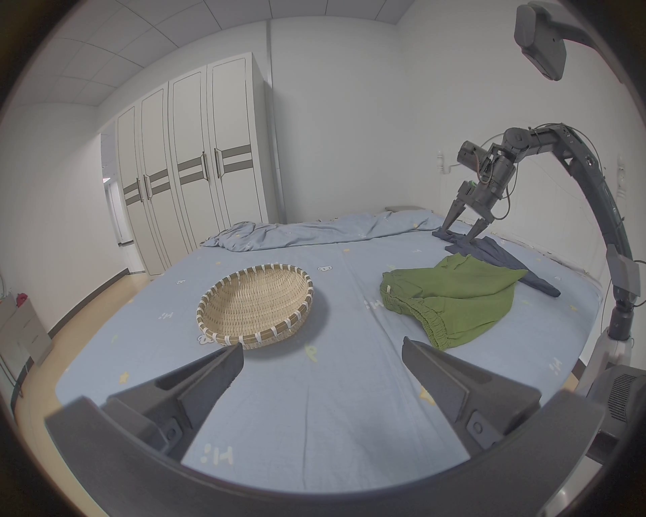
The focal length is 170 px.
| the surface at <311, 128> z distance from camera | 1.528 m |
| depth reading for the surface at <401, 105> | 1.458 m |
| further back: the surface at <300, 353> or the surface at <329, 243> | the surface at <329, 243> |
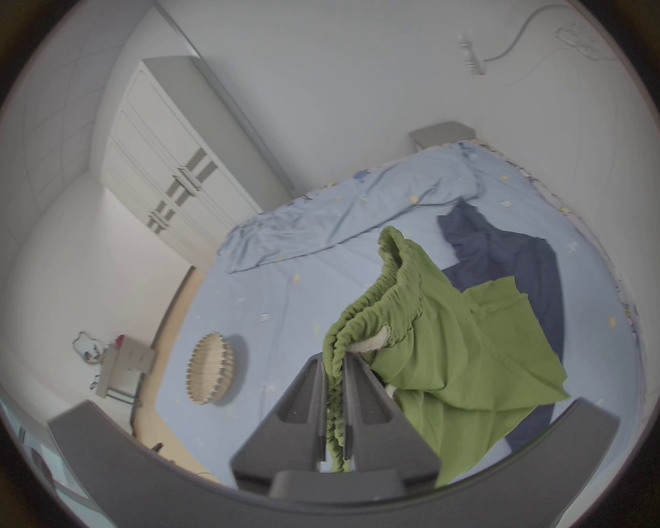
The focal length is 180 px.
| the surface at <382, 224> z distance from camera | 0.632 m |
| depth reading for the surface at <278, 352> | 0.506 m |
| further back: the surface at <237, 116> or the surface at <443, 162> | the surface at <237, 116> |
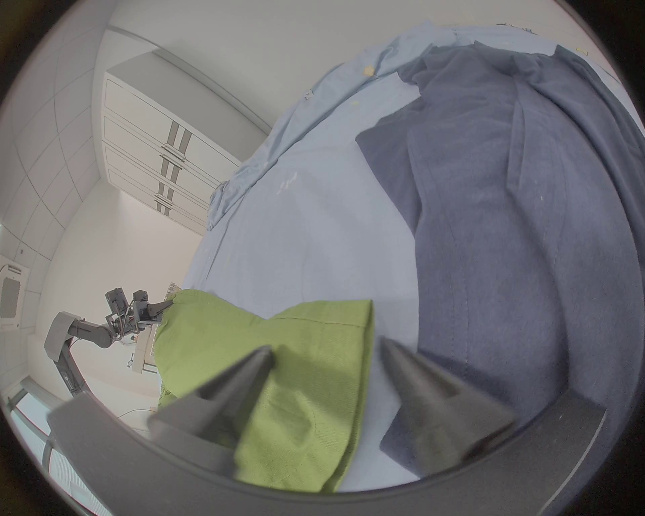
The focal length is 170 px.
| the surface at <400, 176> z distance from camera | 0.114 m |
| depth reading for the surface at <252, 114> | 1.169 m |
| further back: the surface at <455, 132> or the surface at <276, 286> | the surface at <276, 286> |
